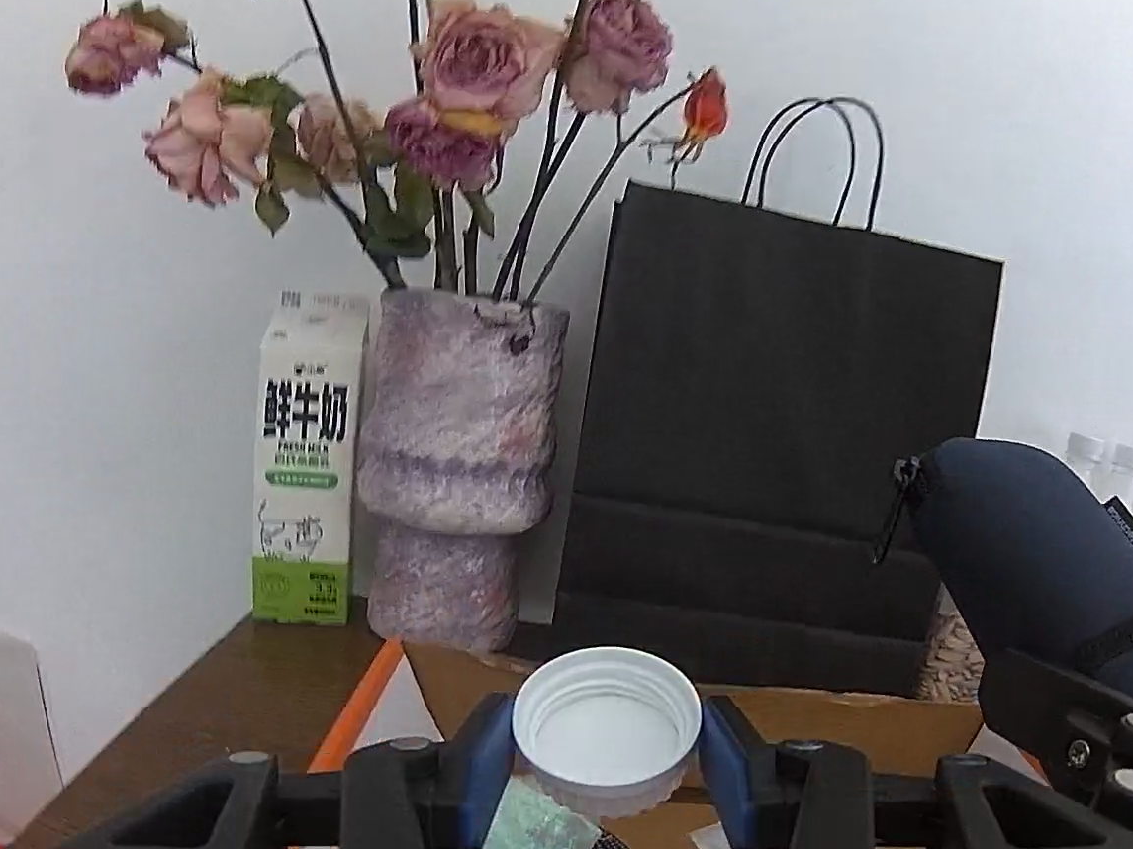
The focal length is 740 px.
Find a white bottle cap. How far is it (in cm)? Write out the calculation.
Position in the image: (602, 722)
Endpoints: (517, 697), (686, 760)
Size in pixels = sqrt((686 - 517)**2 + (760 - 697)**2) = 180 px
Real size ~ 3.4 cm
Distance = focal length * real size / size in pixels = 740 * 3.4 / 180 = 14.0 cm
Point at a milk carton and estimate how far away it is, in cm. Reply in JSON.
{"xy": [305, 441], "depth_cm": 45.5}
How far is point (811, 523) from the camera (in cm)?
45.0
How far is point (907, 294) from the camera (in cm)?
41.4
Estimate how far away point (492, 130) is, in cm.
31.4
